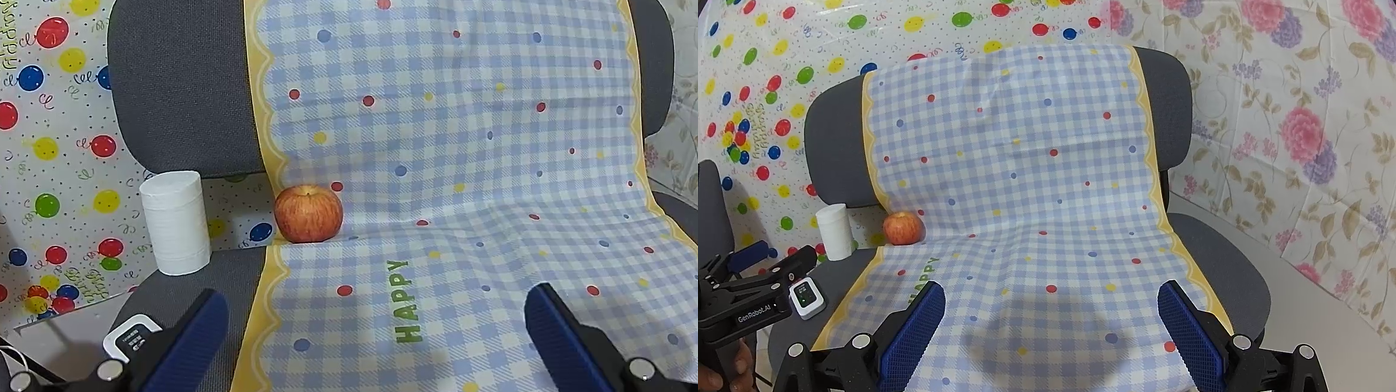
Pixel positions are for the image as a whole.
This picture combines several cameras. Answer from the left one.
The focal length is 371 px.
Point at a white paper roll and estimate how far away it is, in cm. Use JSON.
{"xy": [177, 221], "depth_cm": 36.0}
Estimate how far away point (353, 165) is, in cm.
45.7
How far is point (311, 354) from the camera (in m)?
0.299
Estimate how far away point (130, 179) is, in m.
0.496
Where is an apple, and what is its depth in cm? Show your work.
Position in the image: (309, 214)
Opposite edges: (275, 215), (343, 211)
Apparent span = sqrt((343 - 275)**2 + (215 - 211)**2) = 68 px
Real span ~ 8.1 cm
Depth = focal length * real span / apparent span = 371 * 8.1 / 68 = 44.2 cm
